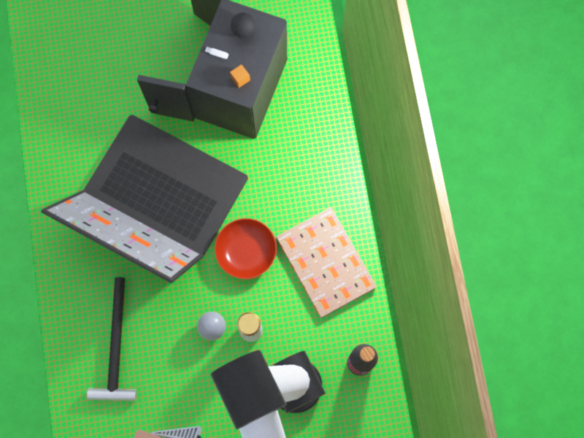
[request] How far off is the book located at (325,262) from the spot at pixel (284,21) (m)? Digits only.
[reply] 0.57
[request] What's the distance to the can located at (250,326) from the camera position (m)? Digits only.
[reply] 2.11
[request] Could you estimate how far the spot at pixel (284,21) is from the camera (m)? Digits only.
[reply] 2.18
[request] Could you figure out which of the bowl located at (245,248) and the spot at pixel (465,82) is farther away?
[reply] spot at pixel (465,82)
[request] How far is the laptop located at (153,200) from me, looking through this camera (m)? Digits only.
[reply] 2.30
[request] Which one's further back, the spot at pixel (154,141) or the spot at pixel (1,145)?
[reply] spot at pixel (1,145)
